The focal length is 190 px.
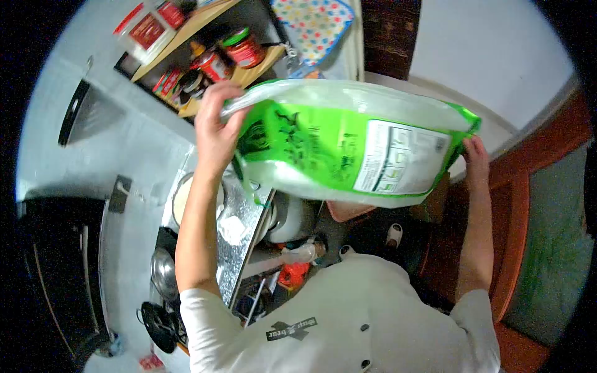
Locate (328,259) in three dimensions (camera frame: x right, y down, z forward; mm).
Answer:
(155, 525, 1385)

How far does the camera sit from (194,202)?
0.265m

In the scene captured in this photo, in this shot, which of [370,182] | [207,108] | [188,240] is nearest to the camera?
[207,108]

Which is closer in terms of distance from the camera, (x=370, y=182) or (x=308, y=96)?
(x=308, y=96)

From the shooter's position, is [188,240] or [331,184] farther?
[331,184]

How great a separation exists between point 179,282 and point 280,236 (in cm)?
77.3

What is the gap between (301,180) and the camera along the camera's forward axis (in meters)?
0.427

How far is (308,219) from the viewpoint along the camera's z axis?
1186 mm

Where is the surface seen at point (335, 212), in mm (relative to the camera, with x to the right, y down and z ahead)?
(177, 141, 1201)

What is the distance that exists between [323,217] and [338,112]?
3.395 feet

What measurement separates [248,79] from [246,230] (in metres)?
0.554

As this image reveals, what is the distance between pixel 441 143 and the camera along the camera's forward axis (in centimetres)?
29.6

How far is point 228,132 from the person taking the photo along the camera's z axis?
247 mm

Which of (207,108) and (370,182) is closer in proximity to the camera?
(207,108)

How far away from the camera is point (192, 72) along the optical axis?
38.5 cm

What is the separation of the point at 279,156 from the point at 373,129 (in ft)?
0.645

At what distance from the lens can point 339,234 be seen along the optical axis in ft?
4.261

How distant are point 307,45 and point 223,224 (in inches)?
28.57

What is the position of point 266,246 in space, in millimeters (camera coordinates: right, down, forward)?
(-250, 333, 1089)

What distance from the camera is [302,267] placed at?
4.111 feet

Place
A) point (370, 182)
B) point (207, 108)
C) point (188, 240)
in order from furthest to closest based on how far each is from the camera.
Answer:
point (370, 182) > point (188, 240) > point (207, 108)

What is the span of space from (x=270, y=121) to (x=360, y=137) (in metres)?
0.153

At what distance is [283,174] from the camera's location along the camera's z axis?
1.423ft
